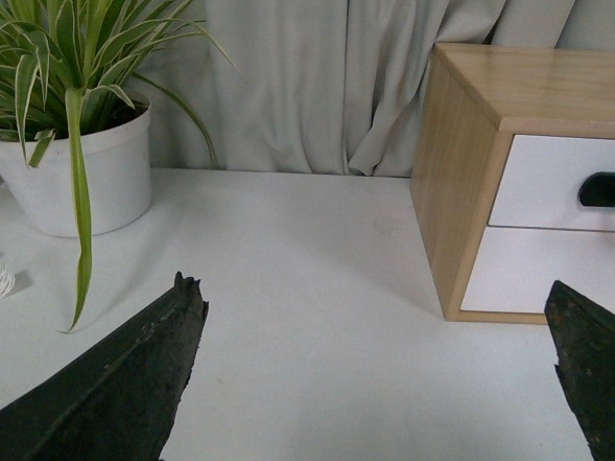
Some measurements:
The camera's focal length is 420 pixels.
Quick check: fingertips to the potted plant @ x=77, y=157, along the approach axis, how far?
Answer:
259 mm.
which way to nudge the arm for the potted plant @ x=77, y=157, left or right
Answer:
Left.
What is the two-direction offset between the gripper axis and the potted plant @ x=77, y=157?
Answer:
231 mm to the left; 69 mm down.
